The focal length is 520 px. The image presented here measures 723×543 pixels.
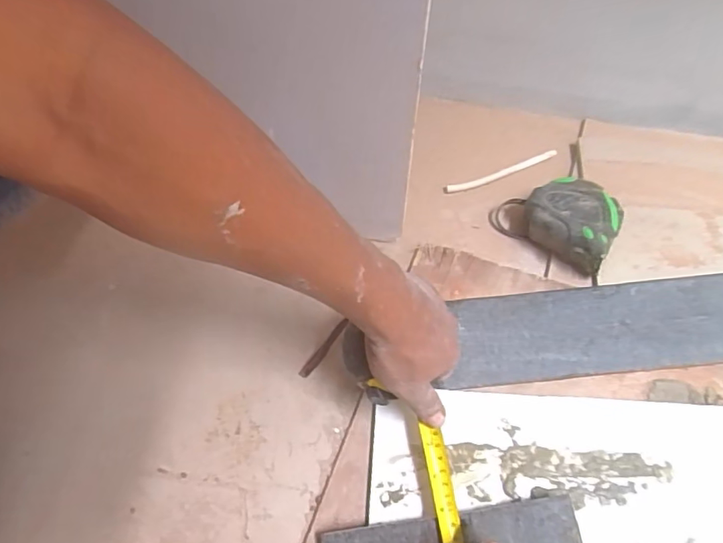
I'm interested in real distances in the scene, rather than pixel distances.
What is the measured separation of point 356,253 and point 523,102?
418mm

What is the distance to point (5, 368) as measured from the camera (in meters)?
0.511

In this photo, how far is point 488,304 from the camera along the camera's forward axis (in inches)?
20.14

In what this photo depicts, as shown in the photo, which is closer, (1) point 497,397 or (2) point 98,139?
(2) point 98,139

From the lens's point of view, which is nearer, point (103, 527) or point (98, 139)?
point (98, 139)

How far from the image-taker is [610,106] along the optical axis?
60.4 cm

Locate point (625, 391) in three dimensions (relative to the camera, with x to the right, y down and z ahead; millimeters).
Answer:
(243, 111, 477)

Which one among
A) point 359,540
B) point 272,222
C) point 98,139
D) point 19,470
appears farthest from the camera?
point 19,470

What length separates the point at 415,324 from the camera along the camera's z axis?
0.360 metres

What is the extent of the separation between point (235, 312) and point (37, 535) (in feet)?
0.835

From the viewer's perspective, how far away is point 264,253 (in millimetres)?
280

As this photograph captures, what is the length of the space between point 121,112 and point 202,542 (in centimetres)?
37.6

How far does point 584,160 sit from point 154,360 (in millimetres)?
517

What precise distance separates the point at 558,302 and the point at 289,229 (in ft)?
1.082

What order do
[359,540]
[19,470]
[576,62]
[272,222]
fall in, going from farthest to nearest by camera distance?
[576,62] > [19,470] > [359,540] > [272,222]

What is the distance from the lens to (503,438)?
0.454m

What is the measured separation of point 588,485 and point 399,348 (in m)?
0.218

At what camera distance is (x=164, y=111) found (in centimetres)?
22.1

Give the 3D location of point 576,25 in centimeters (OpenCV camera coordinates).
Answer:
(22.2, -25.4, 53.5)

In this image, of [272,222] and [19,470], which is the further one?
[19,470]

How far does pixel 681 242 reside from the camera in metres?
0.538

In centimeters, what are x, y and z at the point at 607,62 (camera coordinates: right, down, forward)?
(26.7, -22.7, 56.2)

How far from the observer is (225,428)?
18.98 inches
